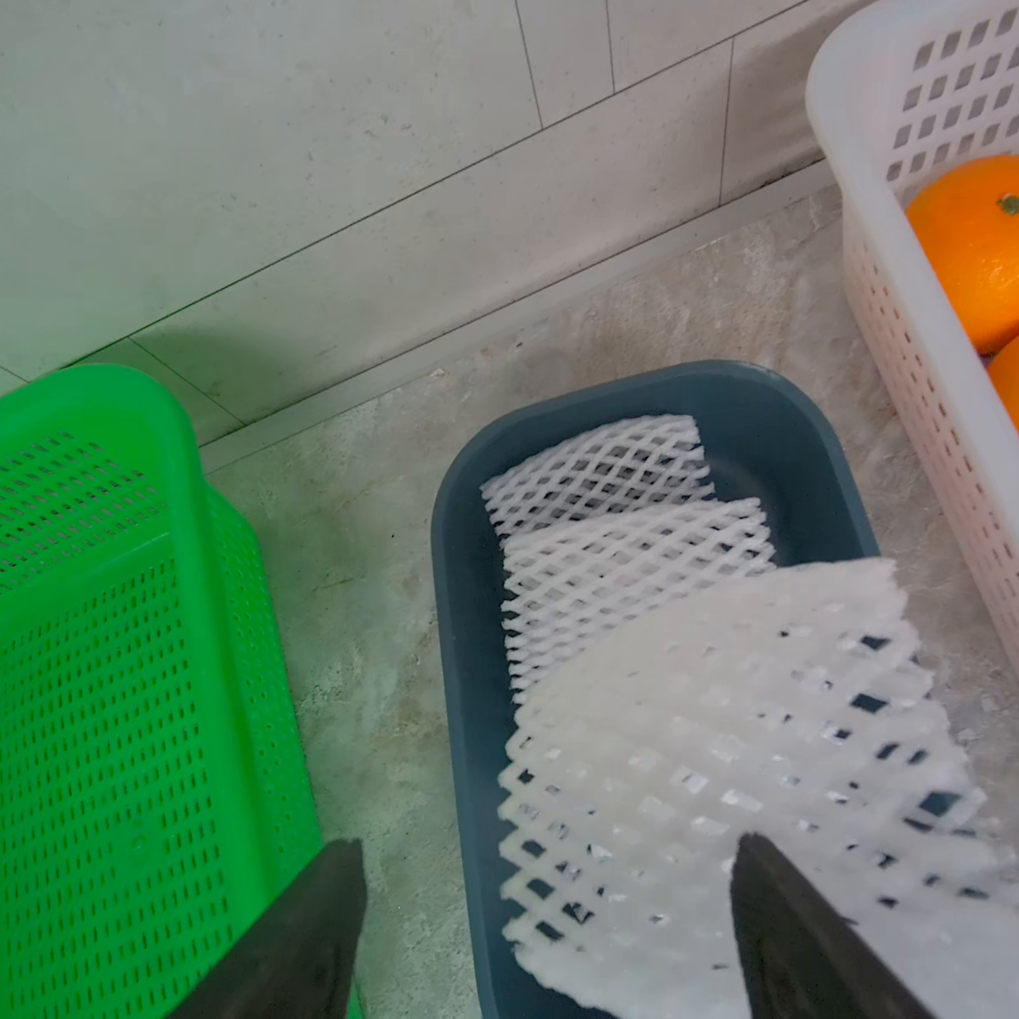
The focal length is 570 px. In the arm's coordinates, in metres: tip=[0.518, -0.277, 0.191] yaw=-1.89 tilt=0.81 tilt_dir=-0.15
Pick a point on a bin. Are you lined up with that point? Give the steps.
Bin: pixel (464, 617)
Where the gripper would land if lowered straight down: (621, 778)
Offset right in the image ~ -0.058 m
Offset up in the image ~ 0.060 m
Image right, in the arm's axes = (cos(yaw), sin(yaw)) = (cos(-1.89), sin(-1.89)) = (-0.314, -0.949)
Image up, in the arm's axes = (-sin(yaw), cos(yaw)) = (0.949, -0.314)
Move = offset right * image right + offset up * image up = -0.058 * (-0.314, -0.949) + 0.060 * (0.949, -0.314) = (0.075, 0.036) m
Goal = tip + move = (0.518, -0.277) + (0.075, 0.036) = (0.593, -0.241) m
Length of the move = sqrt(0.075**2 + 0.036**2) = 0.083 m
Lined up (within 0.02 m)? 0.083 >= 0.02, so no
